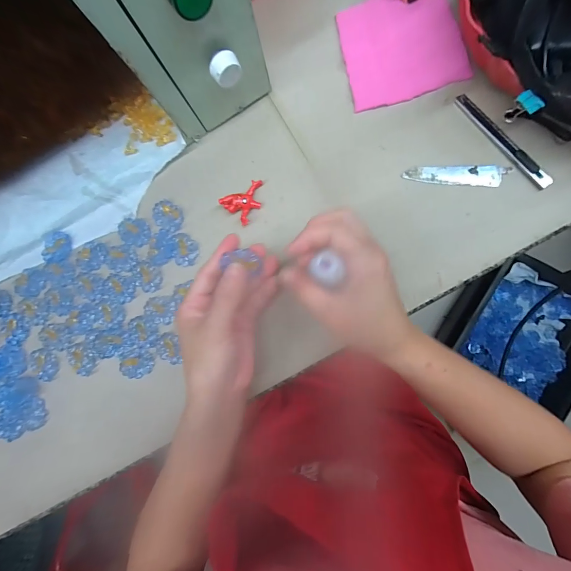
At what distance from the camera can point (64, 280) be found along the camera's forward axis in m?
0.35

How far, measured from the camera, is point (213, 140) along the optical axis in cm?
33.9

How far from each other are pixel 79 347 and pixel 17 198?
0.18 metres

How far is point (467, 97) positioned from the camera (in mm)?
314

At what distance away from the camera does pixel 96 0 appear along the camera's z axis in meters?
0.18

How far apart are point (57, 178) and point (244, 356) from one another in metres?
0.29

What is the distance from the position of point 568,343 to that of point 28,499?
123.3 centimetres

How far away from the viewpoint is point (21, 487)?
0.43 m

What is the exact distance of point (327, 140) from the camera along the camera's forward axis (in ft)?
1.08

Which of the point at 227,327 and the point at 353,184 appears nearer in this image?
the point at 227,327

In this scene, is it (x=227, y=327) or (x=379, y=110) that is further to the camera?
(x=379, y=110)

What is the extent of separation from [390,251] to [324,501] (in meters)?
0.23

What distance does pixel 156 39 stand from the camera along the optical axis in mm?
224

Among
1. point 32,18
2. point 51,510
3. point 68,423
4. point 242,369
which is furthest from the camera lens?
point 68,423

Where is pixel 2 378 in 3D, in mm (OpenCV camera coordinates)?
(-317, 104, 340)

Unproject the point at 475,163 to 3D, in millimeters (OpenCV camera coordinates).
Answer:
(194, -124, 312)

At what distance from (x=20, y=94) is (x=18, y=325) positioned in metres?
0.25

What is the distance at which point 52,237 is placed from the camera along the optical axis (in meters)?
0.34

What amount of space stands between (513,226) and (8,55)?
1.726 ft

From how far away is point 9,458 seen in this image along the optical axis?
0.40 metres

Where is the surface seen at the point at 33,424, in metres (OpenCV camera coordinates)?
(-0.281, 0.155, 0.340)

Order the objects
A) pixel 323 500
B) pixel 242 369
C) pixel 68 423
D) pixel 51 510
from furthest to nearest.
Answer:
pixel 68 423, pixel 51 510, pixel 242 369, pixel 323 500

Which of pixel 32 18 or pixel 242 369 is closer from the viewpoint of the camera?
pixel 242 369
